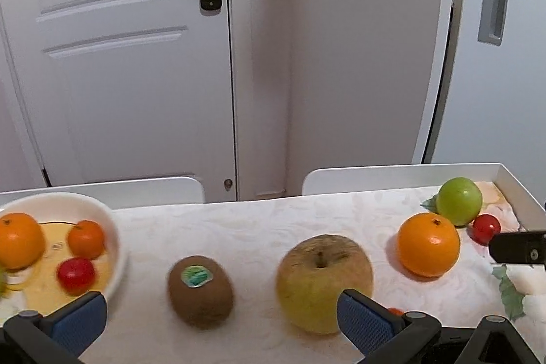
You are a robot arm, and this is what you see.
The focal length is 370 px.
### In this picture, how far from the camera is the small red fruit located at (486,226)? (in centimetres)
31 cm.

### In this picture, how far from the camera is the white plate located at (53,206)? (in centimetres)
36 cm.

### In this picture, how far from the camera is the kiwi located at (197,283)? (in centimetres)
26 cm.

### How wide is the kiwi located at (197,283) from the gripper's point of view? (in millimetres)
47 mm.

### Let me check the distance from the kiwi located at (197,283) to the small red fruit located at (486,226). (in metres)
0.30 m.

